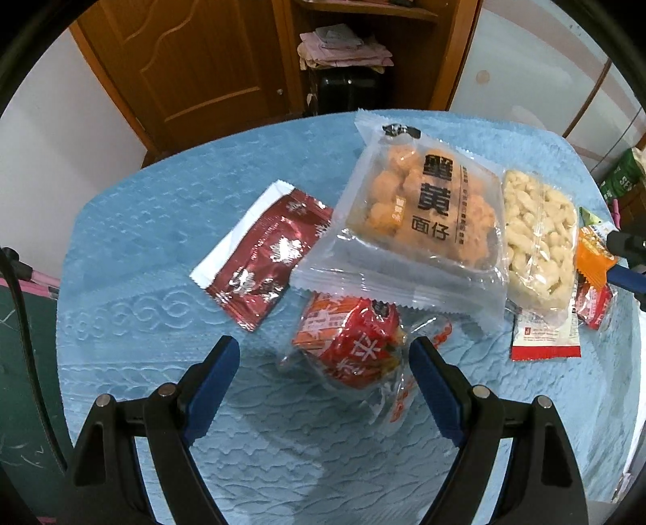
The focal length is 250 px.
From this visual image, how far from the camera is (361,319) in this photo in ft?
0.32

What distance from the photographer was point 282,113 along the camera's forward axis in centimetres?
110.0

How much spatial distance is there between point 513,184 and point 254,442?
8.41 inches

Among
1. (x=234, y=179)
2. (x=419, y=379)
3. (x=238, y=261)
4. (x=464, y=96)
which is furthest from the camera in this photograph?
(x=464, y=96)

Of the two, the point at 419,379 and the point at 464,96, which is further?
the point at 464,96

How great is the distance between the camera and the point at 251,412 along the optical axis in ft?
0.37

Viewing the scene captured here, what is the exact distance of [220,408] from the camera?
114 mm

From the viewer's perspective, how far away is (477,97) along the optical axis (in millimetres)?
479

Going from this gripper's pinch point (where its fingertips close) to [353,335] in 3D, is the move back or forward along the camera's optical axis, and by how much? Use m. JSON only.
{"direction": "back", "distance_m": 0.034}

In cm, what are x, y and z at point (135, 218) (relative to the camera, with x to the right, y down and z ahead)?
(-15.0, -4.4, 15.6)

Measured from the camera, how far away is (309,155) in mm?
161

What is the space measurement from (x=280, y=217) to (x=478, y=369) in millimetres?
143

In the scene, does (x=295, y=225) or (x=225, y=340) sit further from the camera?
(x=295, y=225)

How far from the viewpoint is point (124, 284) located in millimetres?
139

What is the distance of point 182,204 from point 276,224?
8.1cm

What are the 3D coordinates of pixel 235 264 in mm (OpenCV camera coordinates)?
(-47, -5, 131)

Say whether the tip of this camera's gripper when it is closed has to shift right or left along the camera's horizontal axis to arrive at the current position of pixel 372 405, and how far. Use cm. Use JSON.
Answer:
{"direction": "right", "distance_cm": 2.6}

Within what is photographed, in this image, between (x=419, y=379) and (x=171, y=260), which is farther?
(x=171, y=260)

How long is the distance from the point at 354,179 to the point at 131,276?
0.16 meters

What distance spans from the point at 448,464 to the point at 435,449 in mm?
17

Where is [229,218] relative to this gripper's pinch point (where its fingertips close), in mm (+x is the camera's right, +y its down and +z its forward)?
(-58, -70, 18)

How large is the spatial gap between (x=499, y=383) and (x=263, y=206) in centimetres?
17.7

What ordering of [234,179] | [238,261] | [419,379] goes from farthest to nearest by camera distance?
[234,179]
[238,261]
[419,379]

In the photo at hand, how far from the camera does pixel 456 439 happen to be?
57 mm

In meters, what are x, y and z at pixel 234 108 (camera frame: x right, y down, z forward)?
(-0.435, -0.831, 0.996)

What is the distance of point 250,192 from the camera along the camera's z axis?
6.03 inches

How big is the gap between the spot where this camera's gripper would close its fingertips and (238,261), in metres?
0.06
